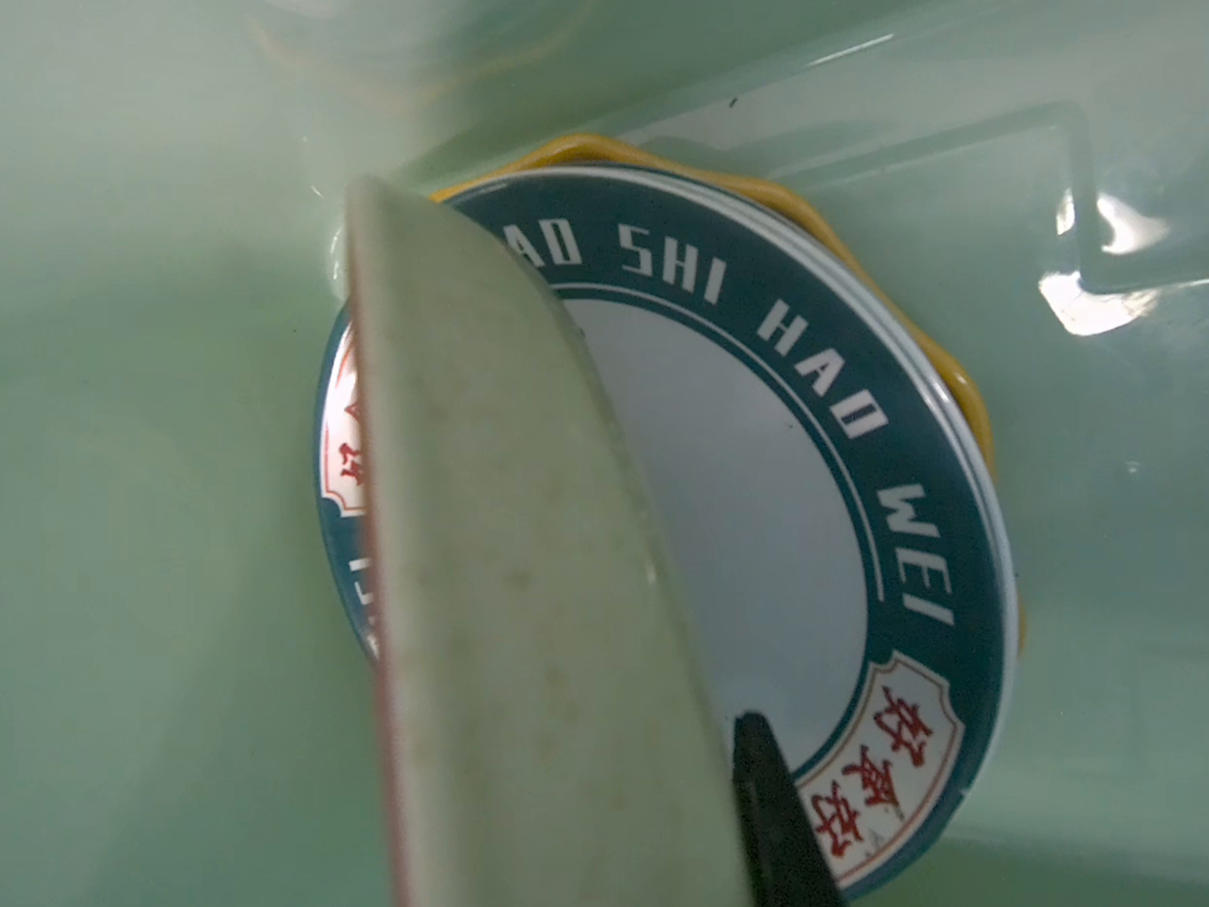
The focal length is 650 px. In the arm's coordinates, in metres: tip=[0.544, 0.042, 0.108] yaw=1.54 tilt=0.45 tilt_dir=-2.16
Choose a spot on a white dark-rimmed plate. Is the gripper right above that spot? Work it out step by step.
White dark-rimmed plate: pixel (738, 472)
Spot straight below the gripper: (742, 577)
Offset right in the picture ≈ -0.001 m
Offset up in the picture ≈ 0.023 m
Picture right, in the arm's axes = (cos(yaw), sin(yaw)) = (cos(1.54), sin(1.54)) = (0.031, 1.000)
Picture up, in the arm's axes = (-sin(yaw), cos(yaw)) = (-1.000, 0.031)
Move = offset right × picture right + offset up × picture up = -0.001 × (0.031, 1.000) + 0.023 × (-1.000, 0.031) = (-0.023, 0.000) m
New position = tip + move = (0.544, 0.042) + (-0.023, 0.000) = (0.521, 0.042) m
Length of the move = √((-0.023)² + 0.000²) = 0.023 m
Lined up (within 0.02 m)? 0.023 ≥ 0.02, so no
